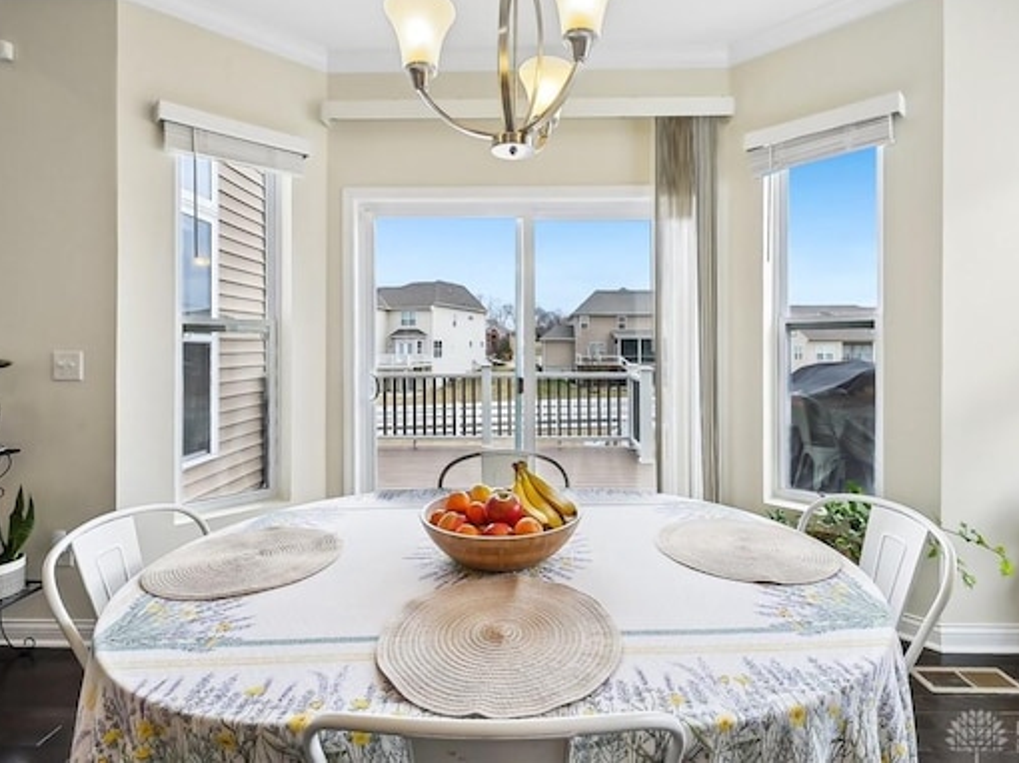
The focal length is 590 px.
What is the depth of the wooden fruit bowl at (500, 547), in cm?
131.0
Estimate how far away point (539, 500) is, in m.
1.504
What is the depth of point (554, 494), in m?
1.520
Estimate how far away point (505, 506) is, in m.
1.372
